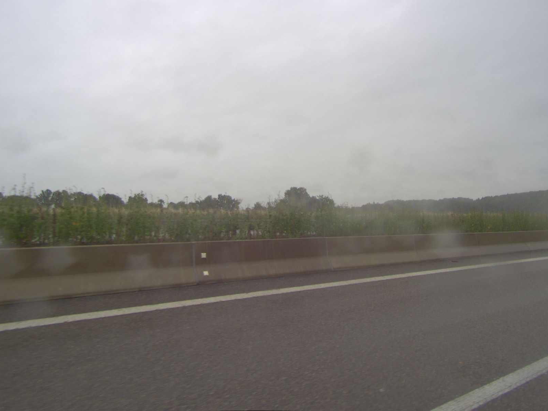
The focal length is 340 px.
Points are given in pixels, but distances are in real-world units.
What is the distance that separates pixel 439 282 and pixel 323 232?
3.22m

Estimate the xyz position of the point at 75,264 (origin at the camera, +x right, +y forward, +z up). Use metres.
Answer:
(-3.36, 5.55, -0.96)

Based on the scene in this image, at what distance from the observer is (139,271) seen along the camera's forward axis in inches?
238

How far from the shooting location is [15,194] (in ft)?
19.3

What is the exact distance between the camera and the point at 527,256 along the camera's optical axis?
11707mm

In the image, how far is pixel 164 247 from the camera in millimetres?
6355

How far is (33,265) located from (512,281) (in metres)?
9.12

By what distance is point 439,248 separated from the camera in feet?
36.7

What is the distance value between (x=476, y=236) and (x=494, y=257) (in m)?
1.60

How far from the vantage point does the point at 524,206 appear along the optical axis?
1620 centimetres

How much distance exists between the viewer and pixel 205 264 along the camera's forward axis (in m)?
6.77

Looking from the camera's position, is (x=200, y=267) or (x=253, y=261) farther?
(x=253, y=261)

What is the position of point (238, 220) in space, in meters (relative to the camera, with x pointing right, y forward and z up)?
(-0.88, 8.17, -0.34)

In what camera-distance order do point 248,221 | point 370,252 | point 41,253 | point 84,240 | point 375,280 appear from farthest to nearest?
point 370,252, point 248,221, point 375,280, point 84,240, point 41,253

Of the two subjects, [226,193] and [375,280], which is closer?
[375,280]

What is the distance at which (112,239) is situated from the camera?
6.28 meters

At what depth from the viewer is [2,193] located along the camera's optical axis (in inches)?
230

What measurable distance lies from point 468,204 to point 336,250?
780 cm

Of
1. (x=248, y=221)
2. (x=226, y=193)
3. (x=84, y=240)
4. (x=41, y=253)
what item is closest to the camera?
(x=41, y=253)

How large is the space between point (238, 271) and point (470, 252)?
895 centimetres

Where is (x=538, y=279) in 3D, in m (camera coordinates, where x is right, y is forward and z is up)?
(5.91, 7.82, -1.60)

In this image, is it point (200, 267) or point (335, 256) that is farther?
point (335, 256)

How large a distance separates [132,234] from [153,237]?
40 centimetres
